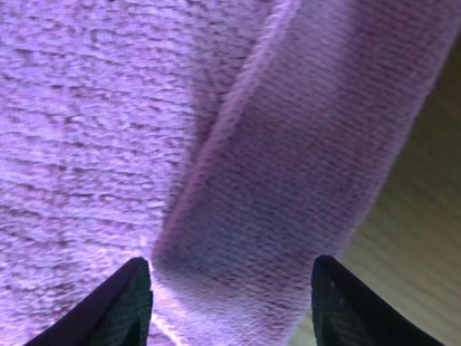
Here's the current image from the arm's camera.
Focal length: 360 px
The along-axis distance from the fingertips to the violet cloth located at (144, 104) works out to 0.024 metres.
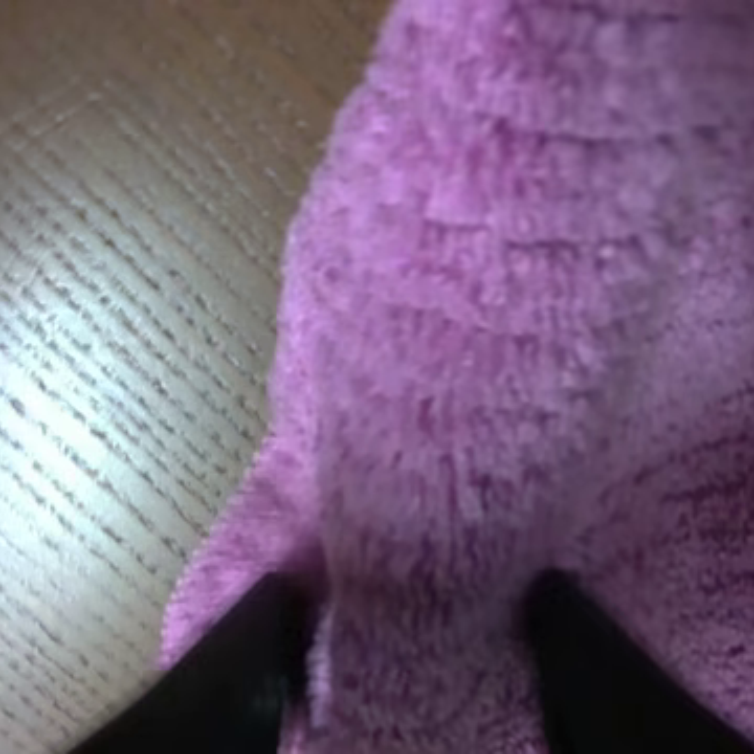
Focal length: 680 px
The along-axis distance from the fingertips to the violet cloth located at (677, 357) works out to 0.016 metres.
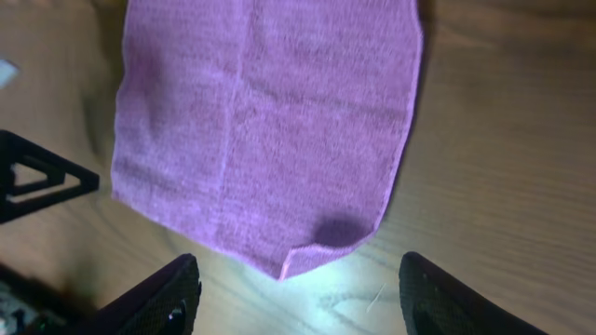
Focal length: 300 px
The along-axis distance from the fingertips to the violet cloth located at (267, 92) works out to 0.187 metres.
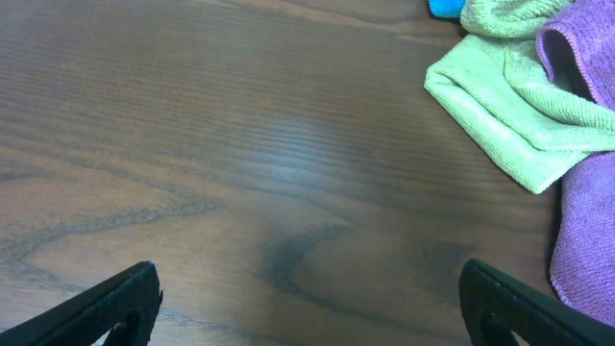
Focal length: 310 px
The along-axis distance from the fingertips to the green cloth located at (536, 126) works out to 0.130 metres.
